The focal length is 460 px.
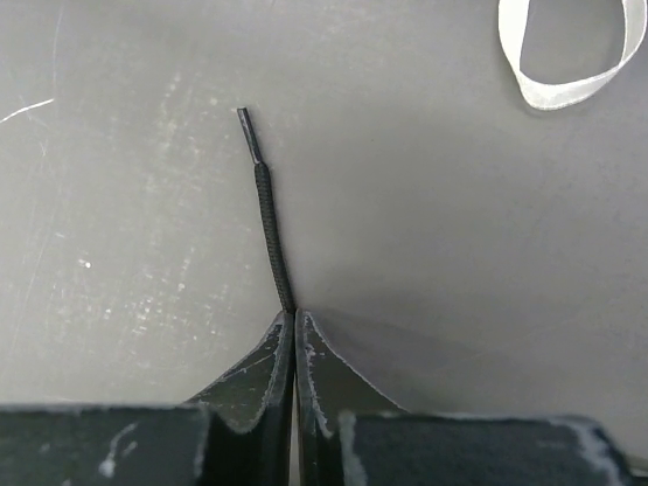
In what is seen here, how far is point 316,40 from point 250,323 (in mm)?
90

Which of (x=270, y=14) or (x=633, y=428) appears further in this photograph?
(x=633, y=428)

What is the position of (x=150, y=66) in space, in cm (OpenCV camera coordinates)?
(-5.3, -5.3, 13.8)

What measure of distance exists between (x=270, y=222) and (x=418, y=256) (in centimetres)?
4.9

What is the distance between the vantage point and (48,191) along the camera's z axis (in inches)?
5.60

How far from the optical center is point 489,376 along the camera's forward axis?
0.508 feet

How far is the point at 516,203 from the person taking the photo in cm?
14.6

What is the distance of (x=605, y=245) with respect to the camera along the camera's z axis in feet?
0.489

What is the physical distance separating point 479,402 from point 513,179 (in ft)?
0.247

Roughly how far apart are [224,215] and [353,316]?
53 mm

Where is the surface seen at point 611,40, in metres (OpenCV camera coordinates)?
(0.084, -0.059, 0.138)

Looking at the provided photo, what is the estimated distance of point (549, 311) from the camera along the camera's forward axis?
152 mm

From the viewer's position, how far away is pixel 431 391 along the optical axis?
0.510ft

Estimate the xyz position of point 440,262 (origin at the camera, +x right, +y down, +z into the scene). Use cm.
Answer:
(3.7, 0.6, 14.9)

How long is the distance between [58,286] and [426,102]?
13.2 centimetres

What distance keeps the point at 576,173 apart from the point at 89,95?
0.500 feet

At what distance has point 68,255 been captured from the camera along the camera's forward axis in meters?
0.146

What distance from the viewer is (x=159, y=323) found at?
150 mm

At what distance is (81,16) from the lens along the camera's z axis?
13.5 cm

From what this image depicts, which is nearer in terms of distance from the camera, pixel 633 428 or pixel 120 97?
pixel 120 97
